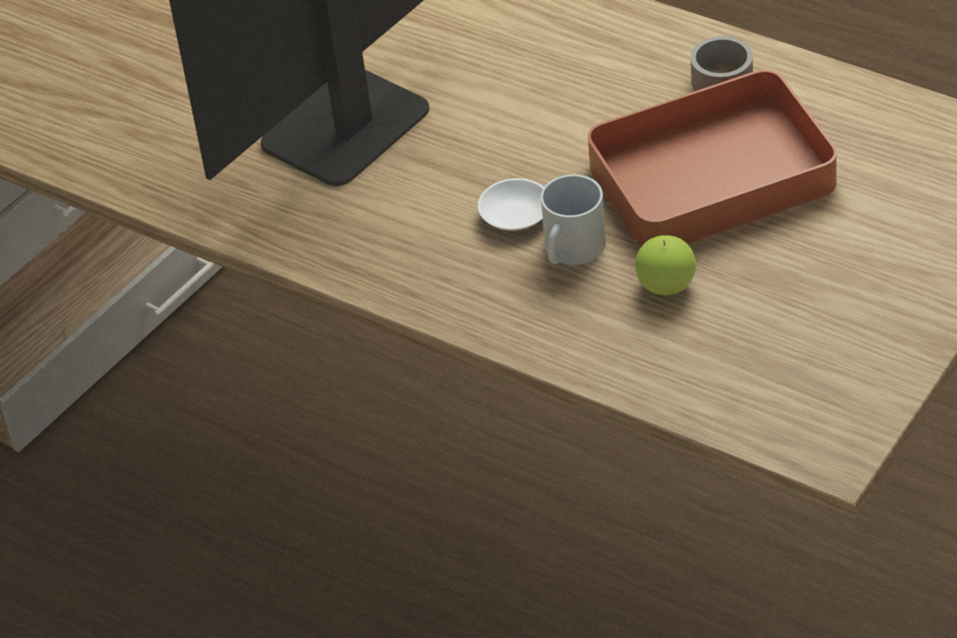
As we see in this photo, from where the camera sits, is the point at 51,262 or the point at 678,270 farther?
the point at 51,262

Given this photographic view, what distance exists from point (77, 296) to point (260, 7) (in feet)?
4.766

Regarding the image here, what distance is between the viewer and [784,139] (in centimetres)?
412.8

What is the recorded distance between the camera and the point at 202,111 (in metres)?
3.929

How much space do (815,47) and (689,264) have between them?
1.810 m

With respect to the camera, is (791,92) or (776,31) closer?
(791,92)

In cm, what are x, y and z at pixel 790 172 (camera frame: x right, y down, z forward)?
(44.6, -21.0, 407.8)

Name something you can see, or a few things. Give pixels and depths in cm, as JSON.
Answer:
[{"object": "bowl", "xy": [511, 204], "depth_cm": 407.9}]

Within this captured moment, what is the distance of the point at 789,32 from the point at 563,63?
56.94 inches

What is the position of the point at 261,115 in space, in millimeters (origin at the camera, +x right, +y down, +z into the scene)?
(-308, -288, 4041)

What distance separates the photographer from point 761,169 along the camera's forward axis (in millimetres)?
4088

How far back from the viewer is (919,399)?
3.759 meters

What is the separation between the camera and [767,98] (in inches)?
164.76

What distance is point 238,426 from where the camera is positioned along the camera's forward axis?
5023 millimetres

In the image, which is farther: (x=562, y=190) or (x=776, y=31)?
(x=776, y=31)

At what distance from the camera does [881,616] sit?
15.130ft

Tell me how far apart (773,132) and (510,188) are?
15.54 inches

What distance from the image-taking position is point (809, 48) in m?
5.599
